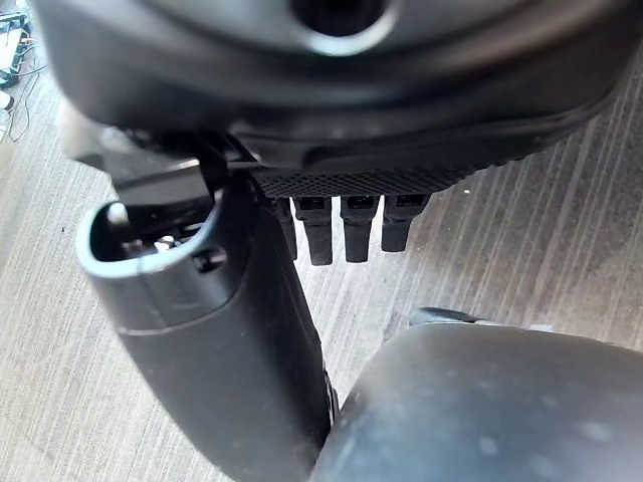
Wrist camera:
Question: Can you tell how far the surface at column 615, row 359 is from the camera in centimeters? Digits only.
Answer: 6.4

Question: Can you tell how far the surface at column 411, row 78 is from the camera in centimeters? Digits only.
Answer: 5.0

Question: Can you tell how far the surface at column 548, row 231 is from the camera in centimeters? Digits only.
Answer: 53.3

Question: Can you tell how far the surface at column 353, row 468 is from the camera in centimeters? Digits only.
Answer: 6.4

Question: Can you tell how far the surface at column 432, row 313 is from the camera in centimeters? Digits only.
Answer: 55.0

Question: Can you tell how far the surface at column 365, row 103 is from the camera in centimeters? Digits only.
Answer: 5.3

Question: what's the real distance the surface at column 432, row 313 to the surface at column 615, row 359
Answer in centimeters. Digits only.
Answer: 51.3

